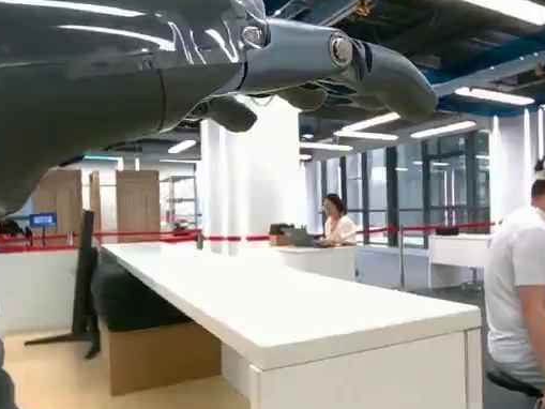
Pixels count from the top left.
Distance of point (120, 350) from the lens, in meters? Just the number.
0.889
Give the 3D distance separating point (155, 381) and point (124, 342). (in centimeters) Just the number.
10.4
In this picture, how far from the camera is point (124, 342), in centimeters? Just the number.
89.3
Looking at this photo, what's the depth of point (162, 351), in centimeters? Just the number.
92.1
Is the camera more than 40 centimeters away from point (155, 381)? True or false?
true
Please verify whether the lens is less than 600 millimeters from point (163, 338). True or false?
false
